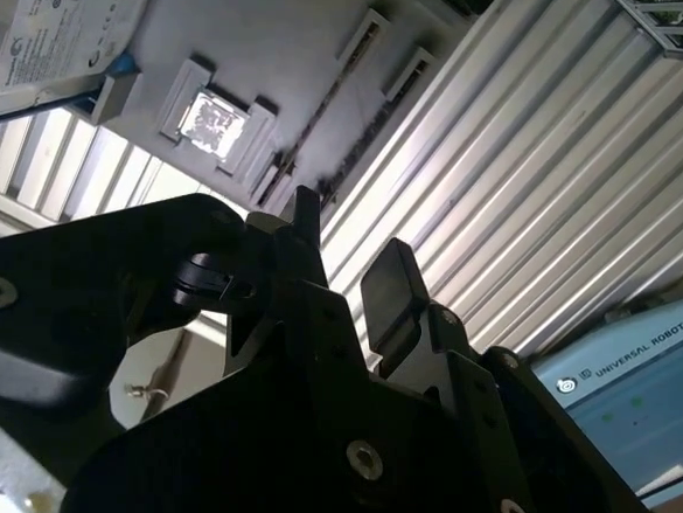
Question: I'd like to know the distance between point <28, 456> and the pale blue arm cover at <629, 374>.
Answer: 0.436 metres

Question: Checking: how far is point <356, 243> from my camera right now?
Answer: 0.361 metres

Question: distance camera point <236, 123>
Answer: 0.295 metres

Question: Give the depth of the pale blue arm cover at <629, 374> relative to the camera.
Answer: 0.386 metres

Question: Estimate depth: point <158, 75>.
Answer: 0.291 metres

